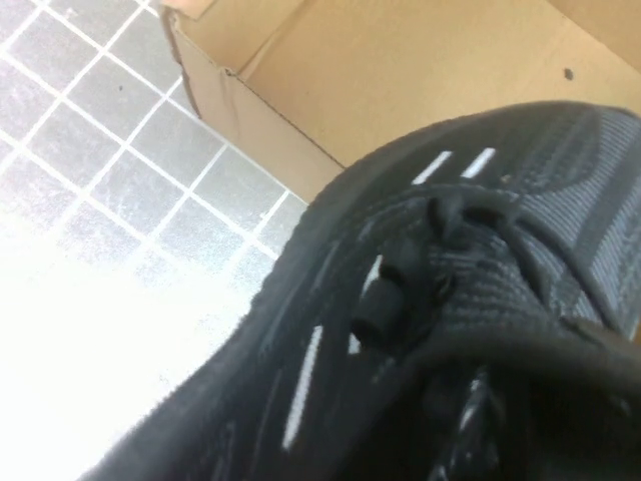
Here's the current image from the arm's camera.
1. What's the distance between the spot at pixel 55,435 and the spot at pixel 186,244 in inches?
The distance of the spot at pixel 55,435 from the spot at pixel 186,244 is about 5.3 inches.
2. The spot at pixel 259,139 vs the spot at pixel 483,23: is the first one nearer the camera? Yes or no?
yes
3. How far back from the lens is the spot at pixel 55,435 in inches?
The image puts the spot at pixel 55,435 at a depth of 13.9 inches.
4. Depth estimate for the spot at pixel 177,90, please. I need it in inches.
The distance between the lens and the spot at pixel 177,90 is 15.1 inches.
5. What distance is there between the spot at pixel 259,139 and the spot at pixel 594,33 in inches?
The direct distance between the spot at pixel 259,139 and the spot at pixel 594,33 works out to 9.5 inches.
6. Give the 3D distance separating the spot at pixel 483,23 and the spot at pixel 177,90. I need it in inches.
A straight line from the spot at pixel 483,23 to the spot at pixel 177,90 would be 8.0 inches long.
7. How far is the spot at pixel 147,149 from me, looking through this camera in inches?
The z-distance from the camera to the spot at pixel 147,149 is 14.9 inches.
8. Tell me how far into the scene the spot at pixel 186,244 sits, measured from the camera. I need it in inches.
Relative to the camera, the spot at pixel 186,244 sits at a depth of 14.6 inches.
